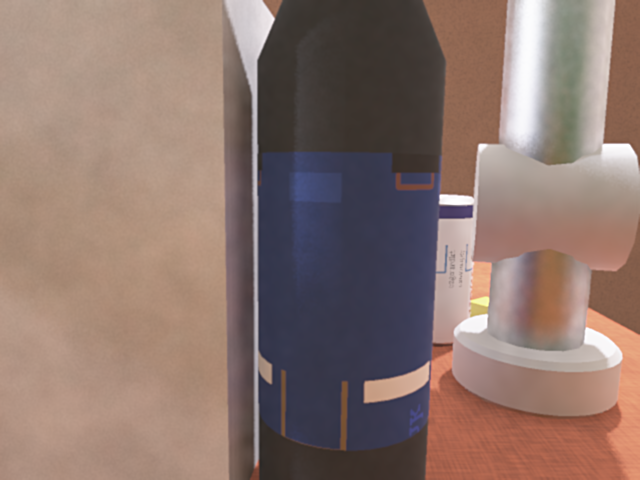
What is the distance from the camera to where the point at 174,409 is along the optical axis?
190mm

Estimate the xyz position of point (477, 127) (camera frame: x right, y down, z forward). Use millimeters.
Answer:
(854, -610, 2639)

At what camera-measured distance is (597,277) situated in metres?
2.73

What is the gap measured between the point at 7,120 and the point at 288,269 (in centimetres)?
11.8

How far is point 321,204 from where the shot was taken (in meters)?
0.17

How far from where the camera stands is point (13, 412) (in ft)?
0.65

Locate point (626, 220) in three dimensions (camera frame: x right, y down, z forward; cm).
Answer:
(17.0, -1.1, 27.1)

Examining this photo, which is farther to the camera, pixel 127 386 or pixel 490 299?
pixel 490 299

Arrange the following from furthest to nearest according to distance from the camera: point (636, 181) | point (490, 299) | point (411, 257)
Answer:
point (490, 299)
point (636, 181)
point (411, 257)

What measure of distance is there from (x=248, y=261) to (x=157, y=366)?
5.6 cm

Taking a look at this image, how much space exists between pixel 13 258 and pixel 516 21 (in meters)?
0.30

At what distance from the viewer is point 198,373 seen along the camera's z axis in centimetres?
18.7

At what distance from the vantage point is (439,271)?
15.27 inches

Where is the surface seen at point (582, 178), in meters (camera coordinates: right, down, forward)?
(0.149, -0.035, 0.277)

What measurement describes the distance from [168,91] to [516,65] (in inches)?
8.68

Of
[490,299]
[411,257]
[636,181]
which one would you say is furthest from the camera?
[490,299]

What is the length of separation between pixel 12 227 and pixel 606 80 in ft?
1.05

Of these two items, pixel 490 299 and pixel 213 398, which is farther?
pixel 490 299

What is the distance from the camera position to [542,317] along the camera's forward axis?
0.977 feet

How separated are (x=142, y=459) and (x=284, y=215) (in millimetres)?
114

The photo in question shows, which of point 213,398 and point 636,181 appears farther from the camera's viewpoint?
point 636,181

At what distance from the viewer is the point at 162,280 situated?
0.601 feet

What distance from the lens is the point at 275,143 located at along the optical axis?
0.585 feet
